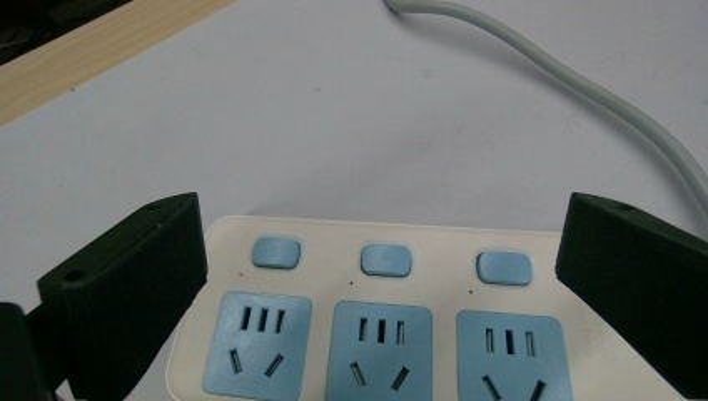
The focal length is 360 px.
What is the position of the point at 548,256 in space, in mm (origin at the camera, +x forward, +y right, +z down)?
(131, 71, 20)

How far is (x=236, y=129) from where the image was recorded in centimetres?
20.7

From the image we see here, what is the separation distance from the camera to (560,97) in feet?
0.65

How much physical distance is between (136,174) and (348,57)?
14.1 centimetres

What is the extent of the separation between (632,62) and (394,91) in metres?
0.14

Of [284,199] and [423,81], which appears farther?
[423,81]

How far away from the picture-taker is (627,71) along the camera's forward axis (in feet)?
0.67

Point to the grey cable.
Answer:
[586, 92]

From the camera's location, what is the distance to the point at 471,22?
0.712 ft

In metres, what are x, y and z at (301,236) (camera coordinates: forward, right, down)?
(0.142, -0.021, 0.014)

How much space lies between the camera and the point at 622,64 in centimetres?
20.6

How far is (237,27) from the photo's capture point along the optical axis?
0.810ft

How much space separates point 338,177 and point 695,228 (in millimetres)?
164

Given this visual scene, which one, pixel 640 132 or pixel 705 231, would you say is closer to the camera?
pixel 705 231

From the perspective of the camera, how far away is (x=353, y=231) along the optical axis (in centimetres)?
14.2

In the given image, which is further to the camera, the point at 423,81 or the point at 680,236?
the point at 423,81

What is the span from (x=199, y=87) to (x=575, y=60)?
226 millimetres

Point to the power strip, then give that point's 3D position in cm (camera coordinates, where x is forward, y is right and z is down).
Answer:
[384,319], at (12.5, 1.1, 4.1)

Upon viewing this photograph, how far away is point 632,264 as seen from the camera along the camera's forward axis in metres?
0.07
